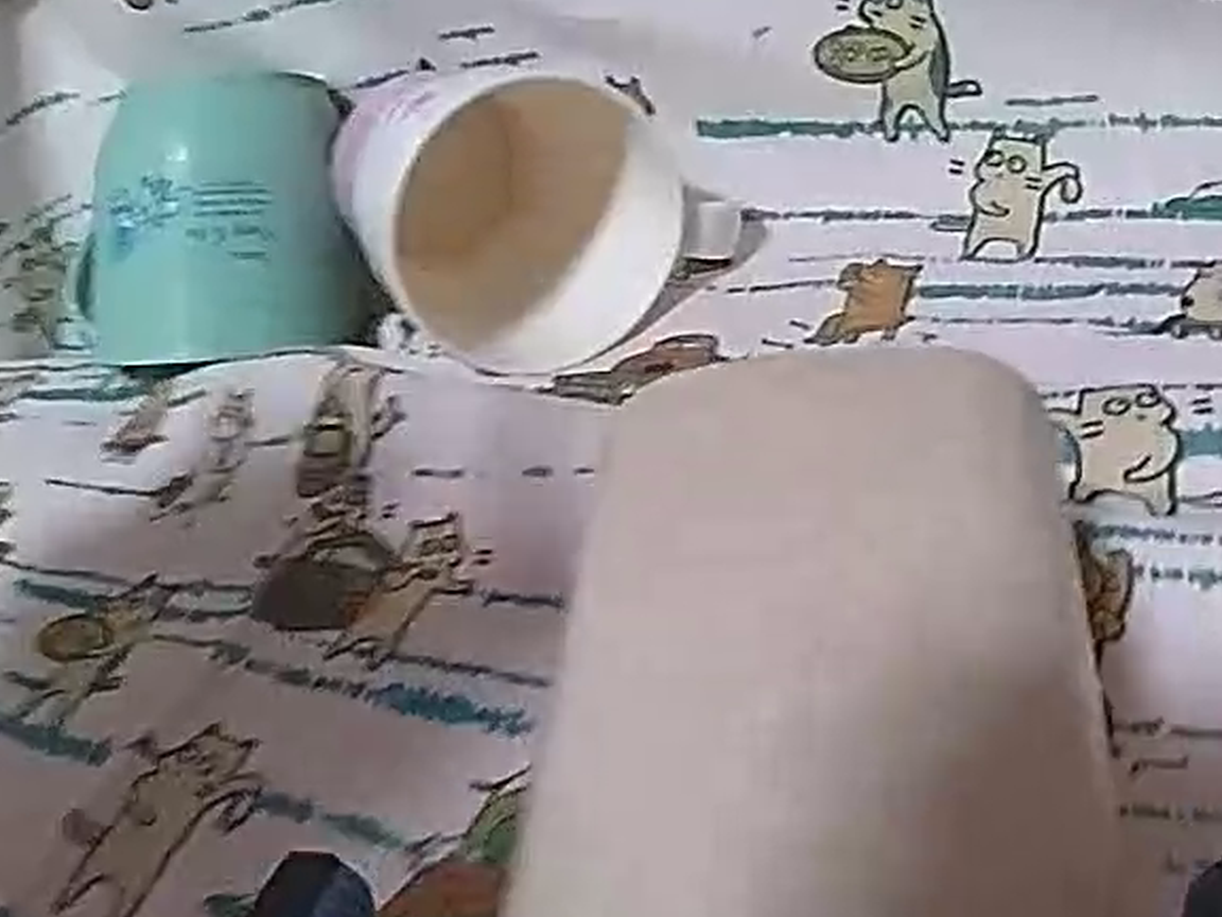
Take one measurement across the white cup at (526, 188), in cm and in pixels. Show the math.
Physical size ≈ 8.0 cm
Edges: (391, 301), (633, 100)
Size in the image = √((633 - 391)² + (301 - 100)²) = 315 px
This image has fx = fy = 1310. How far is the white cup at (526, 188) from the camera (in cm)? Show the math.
Distance = focal length × physical size / size in the image = 1310 × 8.0 / 315 = 33.3 cm
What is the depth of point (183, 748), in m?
0.24
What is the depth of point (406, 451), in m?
0.30
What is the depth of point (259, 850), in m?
0.22
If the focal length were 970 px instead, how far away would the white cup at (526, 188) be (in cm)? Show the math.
Distance = focal length × physical size / size in the image = 970 × 8.0 / 315 = 24.6 cm
